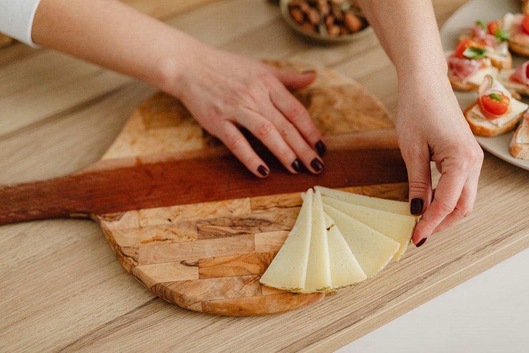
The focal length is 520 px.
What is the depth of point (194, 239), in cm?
54.5
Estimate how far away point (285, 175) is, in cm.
59.4
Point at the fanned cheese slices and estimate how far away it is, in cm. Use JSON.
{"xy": [339, 241], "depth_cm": 51.2}
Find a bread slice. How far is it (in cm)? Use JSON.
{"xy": [486, 125], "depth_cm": 56.5}
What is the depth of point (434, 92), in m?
0.509
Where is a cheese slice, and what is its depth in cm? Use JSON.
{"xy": [293, 253], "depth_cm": 51.5}
